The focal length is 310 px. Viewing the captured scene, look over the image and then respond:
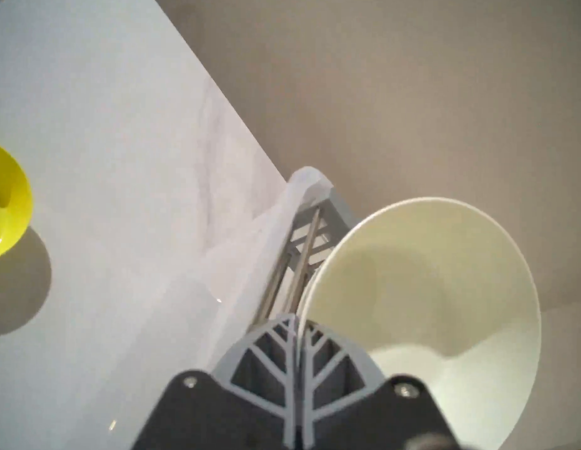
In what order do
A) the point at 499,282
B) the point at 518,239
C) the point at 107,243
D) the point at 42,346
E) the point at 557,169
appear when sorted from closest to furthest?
1. the point at 499,282
2. the point at 42,346
3. the point at 107,243
4. the point at 557,169
5. the point at 518,239

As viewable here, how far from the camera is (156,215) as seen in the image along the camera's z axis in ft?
1.343

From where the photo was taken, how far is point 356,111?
880 mm

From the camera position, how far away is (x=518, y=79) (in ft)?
2.356

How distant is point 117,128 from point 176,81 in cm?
20.0

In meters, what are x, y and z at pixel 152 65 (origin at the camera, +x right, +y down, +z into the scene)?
(-0.245, -0.285, 0.518)

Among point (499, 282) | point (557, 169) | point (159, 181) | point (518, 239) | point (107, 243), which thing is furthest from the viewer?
point (518, 239)

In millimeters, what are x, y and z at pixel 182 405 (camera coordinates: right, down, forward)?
(-26, 43, 68)

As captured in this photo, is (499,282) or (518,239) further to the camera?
(518,239)

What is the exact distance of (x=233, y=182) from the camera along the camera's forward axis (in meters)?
0.583

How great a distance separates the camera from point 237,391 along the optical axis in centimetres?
7.7

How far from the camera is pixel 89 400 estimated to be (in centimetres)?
25.3

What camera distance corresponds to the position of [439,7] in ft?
2.247

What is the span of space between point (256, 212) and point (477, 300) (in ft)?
1.553

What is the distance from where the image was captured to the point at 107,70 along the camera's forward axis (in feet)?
1.404

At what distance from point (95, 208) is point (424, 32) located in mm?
838

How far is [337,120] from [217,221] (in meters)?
0.572

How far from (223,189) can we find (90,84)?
0.851 feet

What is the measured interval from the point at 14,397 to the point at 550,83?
1.183m

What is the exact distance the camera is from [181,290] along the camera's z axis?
39.4 cm

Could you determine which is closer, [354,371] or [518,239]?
[354,371]

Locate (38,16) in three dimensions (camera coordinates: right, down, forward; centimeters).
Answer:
(-35.8, -29.8, 34.5)

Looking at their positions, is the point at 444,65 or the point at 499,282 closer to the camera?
the point at 499,282
